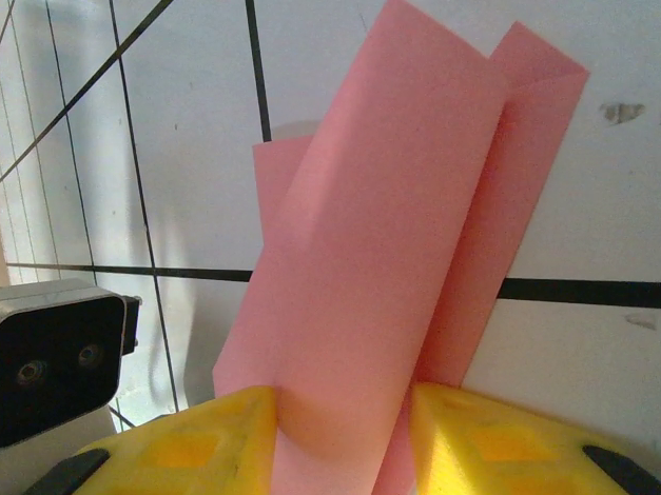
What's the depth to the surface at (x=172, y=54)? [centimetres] about 15.2 cm
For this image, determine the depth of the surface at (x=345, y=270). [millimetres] about 80 mm
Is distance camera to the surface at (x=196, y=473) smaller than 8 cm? yes
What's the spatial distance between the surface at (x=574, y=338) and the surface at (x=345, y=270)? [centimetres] about 4.1 cm
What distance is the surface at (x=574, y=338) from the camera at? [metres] about 0.070 m
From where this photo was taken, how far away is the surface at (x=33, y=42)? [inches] about 11.3 in
